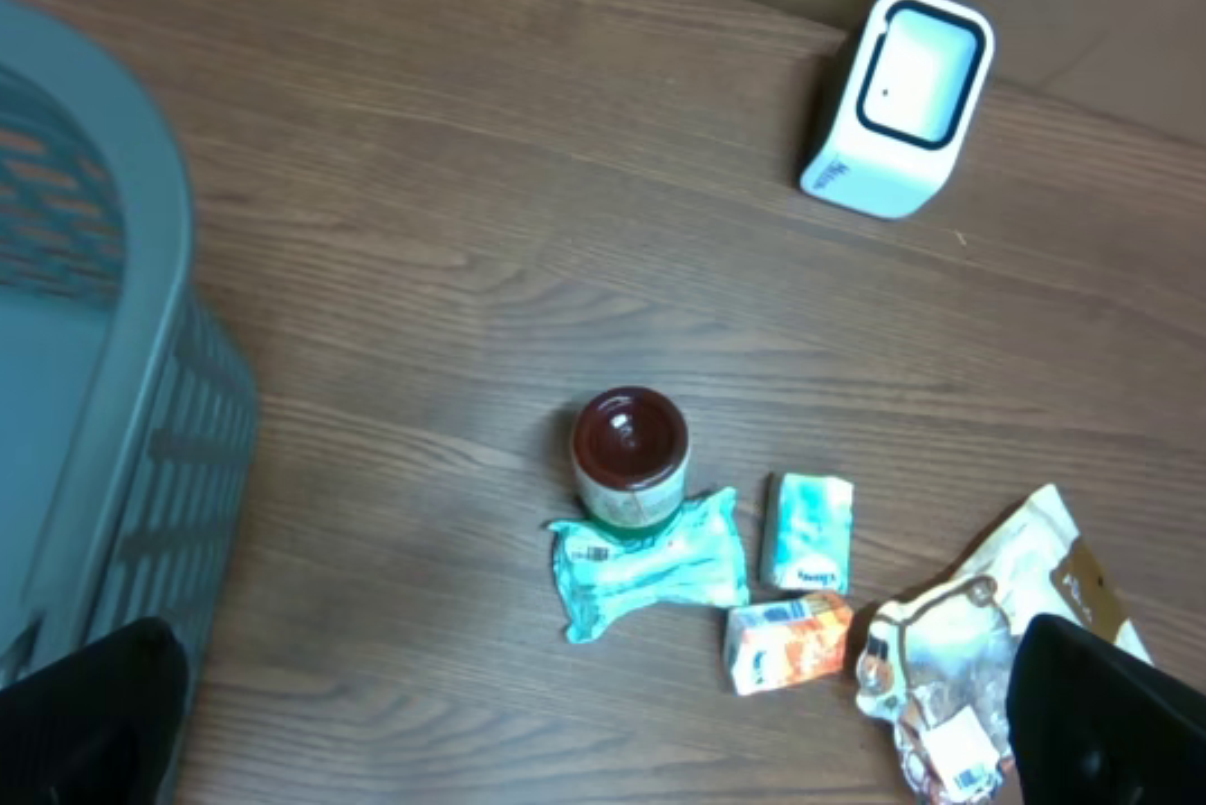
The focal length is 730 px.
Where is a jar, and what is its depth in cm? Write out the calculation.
Location: (628, 433)
Edge pixels: (631, 386), (631, 528)
Size in the image = 528 - 386 = 142 px
True size: about 8.3 cm
Depth = focal length * true size / size in the image = 730 * 8.3 / 142 = 42.7 cm
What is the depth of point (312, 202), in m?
0.483
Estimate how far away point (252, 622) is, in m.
0.442
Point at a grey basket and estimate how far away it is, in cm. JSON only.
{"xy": [57, 398], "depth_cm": 41.8}
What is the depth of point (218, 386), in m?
0.327
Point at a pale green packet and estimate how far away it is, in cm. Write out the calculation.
Location: (678, 566)
Edge pixels: (556, 584), (741, 548)
Size in the image = sqrt((741 - 556)^2 + (584 - 548)^2) = 188 px
True size: about 11.9 cm
Depth = focal length * true size / size in the image = 730 * 11.9 / 188 = 46.2 cm
